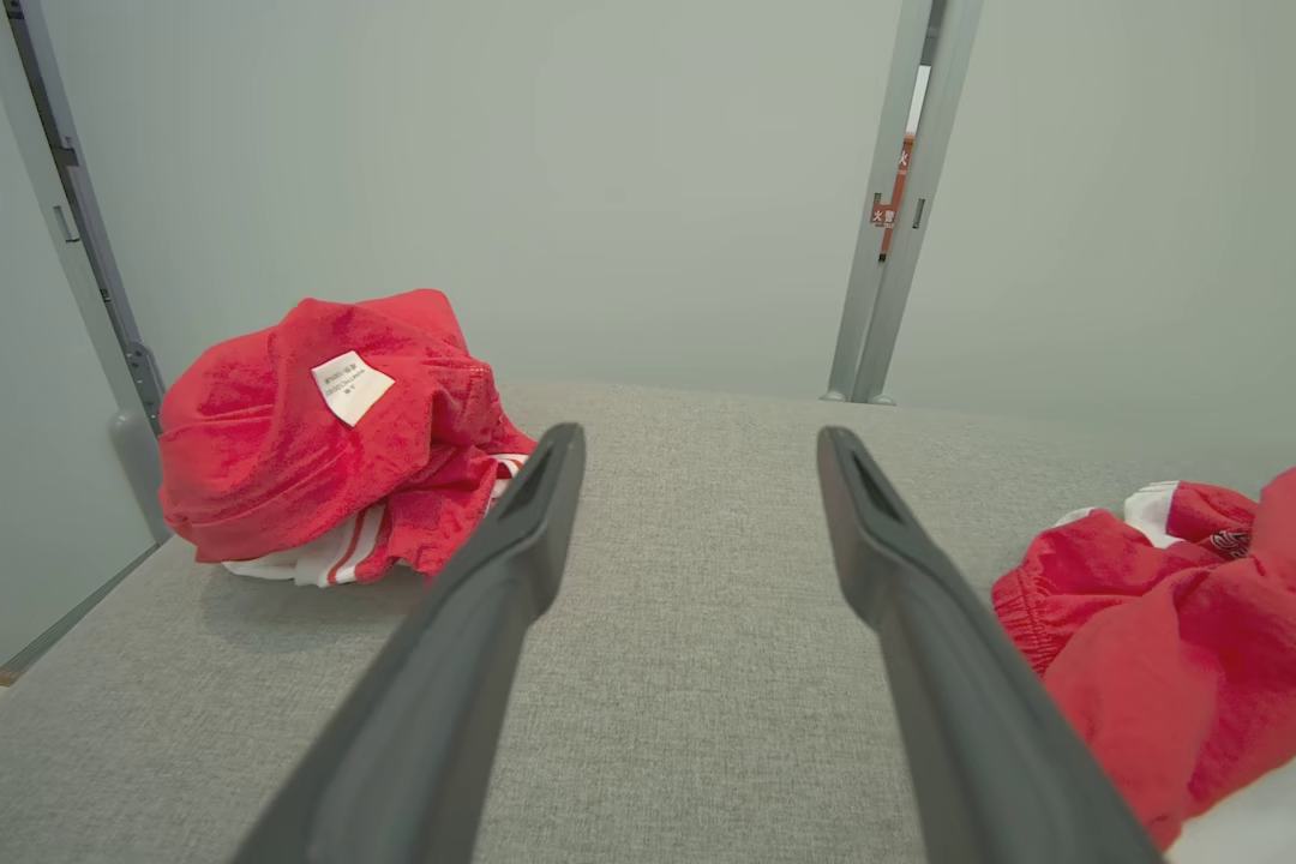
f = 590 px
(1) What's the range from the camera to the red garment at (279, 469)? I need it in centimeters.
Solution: 22.0 centimetres
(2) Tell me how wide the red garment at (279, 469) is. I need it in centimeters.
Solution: 17.1 centimetres
